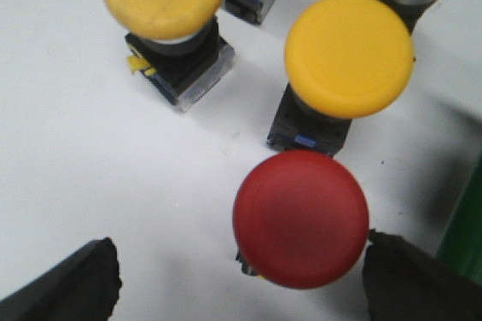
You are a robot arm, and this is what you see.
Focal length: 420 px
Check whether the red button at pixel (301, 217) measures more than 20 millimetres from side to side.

Yes.

